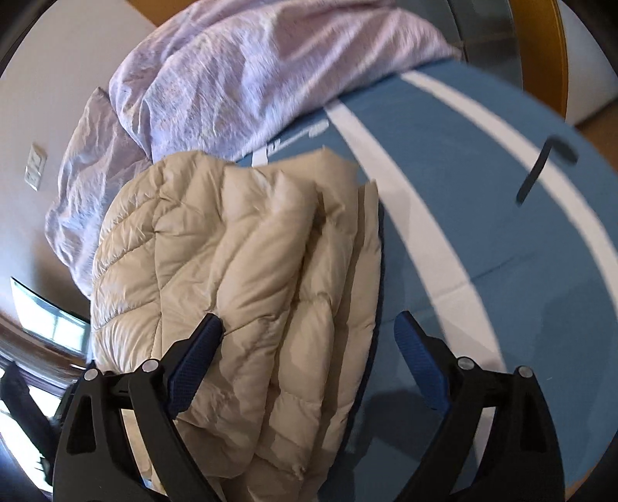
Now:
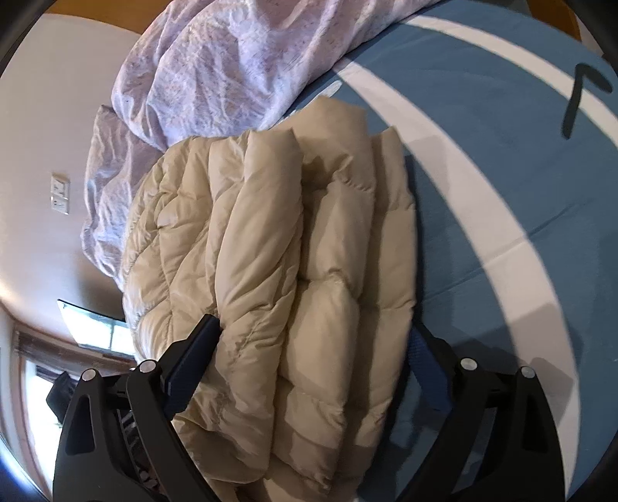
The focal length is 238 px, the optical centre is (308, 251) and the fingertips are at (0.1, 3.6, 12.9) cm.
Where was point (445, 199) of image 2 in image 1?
[405, 245]
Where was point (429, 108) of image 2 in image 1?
[403, 164]
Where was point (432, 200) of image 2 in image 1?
[394, 245]
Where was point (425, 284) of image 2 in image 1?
[382, 312]
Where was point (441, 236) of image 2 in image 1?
[398, 275]
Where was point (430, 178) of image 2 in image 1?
[395, 226]
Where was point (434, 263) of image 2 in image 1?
[390, 296]
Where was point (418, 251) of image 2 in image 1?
[379, 286]
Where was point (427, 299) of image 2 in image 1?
[383, 324]
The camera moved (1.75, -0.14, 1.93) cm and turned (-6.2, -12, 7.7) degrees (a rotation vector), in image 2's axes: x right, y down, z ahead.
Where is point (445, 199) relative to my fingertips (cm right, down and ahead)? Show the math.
In image 1: (405, 245)
Lens distortion: too large to triangulate
Estimated depth: about 11.7 cm
Right of the camera: about 7.8 cm
Down from the camera: about -3.0 cm
From the fingertips = (right, down, depth) - fingertips = (7.8, -3.0, 11.7) - (0.1, 3.6, 12.9) = (7.7, -6.6, -1.2) cm
Is that point where the fingertips would close? no
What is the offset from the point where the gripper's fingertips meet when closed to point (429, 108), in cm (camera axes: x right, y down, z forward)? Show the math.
In image 1: (403, 164)
Lens distortion: too large to triangulate
Estimated depth: about 13.8 cm
Right of the camera: about 9.1 cm
Down from the camera: about -10.7 cm
From the fingertips = (right, down, depth) - fingertips = (9.1, -10.7, 13.8) - (0.1, 3.6, 12.9) = (9.0, -14.3, 0.9) cm
Is that point where the fingertips would close? no
